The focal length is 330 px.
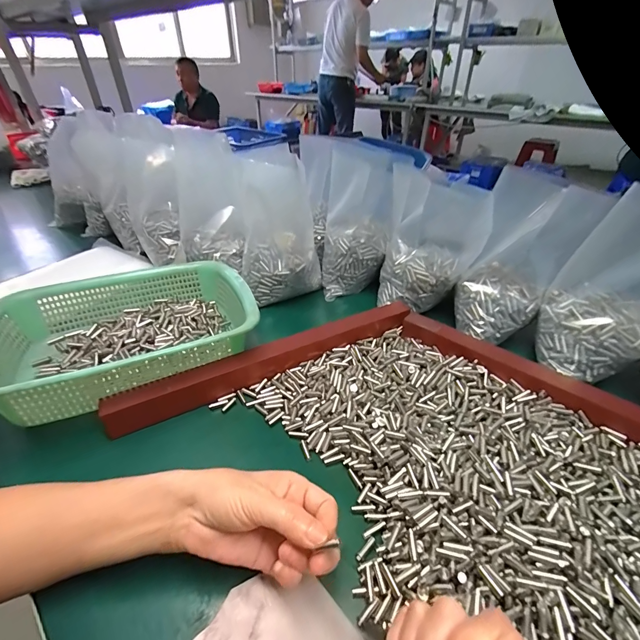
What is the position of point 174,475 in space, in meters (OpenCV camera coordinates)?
(-0.107, 0.115, 0.248)

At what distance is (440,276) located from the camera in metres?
0.478

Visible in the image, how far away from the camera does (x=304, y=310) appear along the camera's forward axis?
0.578 meters

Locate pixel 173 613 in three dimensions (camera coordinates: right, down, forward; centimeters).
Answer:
(-10.2, 20.5, 23.3)

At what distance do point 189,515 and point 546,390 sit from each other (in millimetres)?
377

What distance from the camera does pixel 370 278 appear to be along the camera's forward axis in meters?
0.584

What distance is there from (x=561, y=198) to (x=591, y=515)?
1.013 ft

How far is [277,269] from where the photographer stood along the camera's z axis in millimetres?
522

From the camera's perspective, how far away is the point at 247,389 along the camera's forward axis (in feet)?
1.318

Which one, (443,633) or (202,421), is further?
(202,421)

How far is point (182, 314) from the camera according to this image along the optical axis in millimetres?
473

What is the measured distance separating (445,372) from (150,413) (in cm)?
34.1

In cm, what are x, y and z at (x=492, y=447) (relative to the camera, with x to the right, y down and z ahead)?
(16.9, 12.5, 32.7)

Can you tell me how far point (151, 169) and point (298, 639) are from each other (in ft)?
2.386

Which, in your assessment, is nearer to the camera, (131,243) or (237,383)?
(237,383)

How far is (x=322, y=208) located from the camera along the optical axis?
2.017 feet

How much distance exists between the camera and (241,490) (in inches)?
8.89

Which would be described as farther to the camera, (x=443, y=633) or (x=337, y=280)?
(x=337, y=280)

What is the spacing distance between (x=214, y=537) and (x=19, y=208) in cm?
139.6

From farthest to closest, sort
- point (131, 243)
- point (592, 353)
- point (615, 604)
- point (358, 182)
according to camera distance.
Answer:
point (131, 243) > point (358, 182) > point (592, 353) > point (615, 604)

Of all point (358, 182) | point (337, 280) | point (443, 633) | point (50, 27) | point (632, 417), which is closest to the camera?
point (443, 633)

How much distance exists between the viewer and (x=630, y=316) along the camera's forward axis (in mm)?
381

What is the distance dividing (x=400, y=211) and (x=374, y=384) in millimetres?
263
